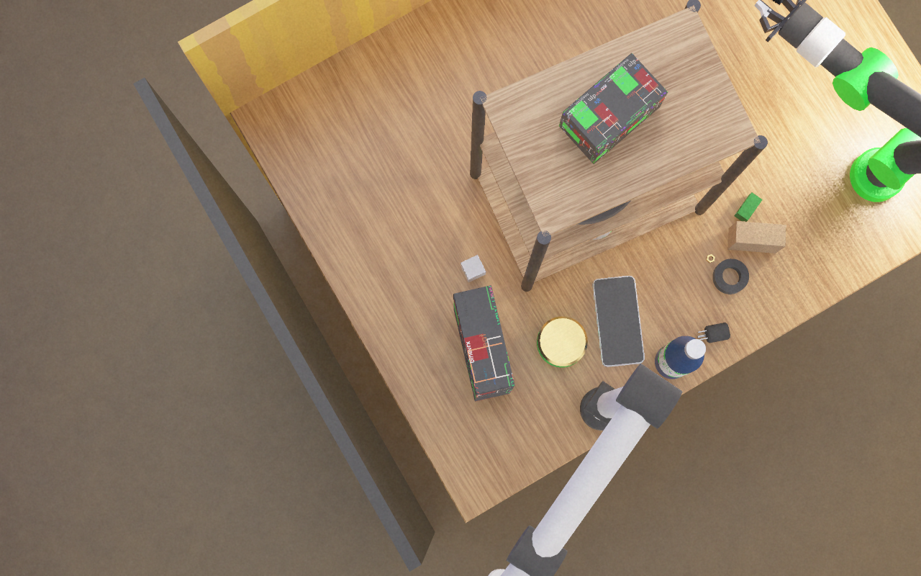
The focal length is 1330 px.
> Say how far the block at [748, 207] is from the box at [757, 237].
0.07 m
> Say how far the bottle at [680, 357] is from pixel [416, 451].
1.14 m
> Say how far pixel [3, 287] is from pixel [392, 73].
1.33 m
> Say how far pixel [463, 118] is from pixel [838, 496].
1.41 m
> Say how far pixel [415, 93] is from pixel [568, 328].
0.50 m
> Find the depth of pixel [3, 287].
3.17 m
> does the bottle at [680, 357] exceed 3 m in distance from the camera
No
